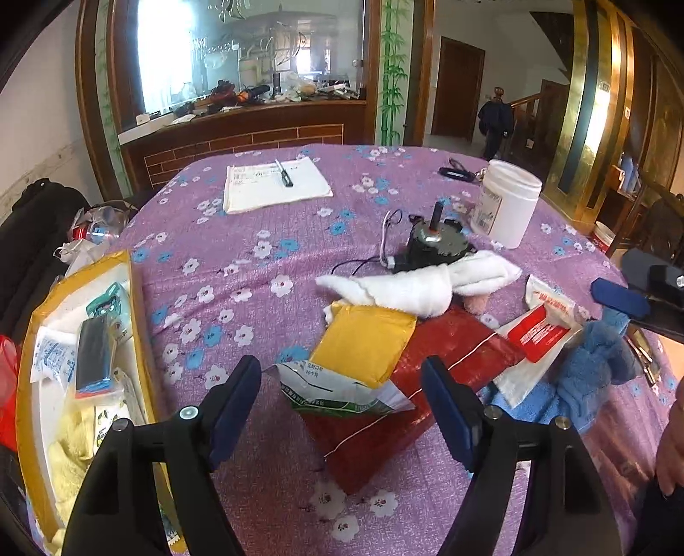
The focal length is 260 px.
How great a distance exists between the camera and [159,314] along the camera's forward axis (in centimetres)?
21.9

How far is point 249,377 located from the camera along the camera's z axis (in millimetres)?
98

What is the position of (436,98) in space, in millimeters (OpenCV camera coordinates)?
(1624, -3213, 3390)

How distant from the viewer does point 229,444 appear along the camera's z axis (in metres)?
0.070

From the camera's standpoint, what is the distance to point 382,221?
0.351m

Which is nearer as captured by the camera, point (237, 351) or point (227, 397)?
point (227, 397)

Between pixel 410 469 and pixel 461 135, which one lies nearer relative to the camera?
pixel 410 469

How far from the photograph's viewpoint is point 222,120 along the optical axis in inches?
34.25

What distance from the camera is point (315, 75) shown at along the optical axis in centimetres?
92.8

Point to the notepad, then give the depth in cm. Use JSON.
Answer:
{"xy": [273, 187], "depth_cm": 41.9}

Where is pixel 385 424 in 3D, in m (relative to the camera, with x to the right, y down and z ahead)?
(0.027, 0.082, 0.142)

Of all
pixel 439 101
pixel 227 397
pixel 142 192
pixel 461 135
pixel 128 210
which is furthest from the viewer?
pixel 461 135

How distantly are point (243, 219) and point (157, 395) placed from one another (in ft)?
0.884

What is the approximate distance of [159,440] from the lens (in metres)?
0.058

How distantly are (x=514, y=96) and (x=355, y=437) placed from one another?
4.695 m

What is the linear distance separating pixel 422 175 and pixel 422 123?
84.5cm

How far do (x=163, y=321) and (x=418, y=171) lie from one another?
52.3 centimetres

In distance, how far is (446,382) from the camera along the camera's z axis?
0.290ft
